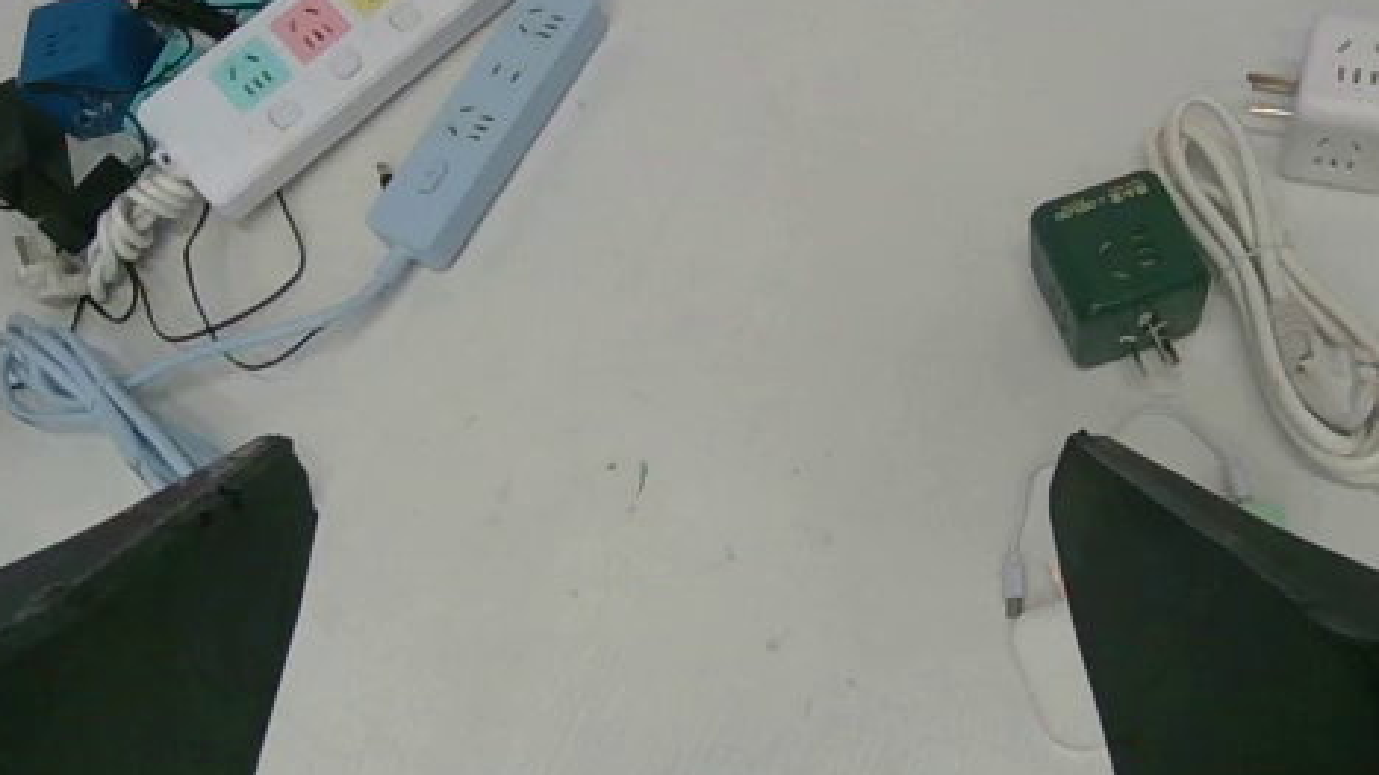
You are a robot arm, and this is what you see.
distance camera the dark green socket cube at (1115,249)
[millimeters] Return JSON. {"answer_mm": 513}
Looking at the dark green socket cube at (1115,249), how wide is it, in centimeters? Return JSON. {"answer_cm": 6.2}
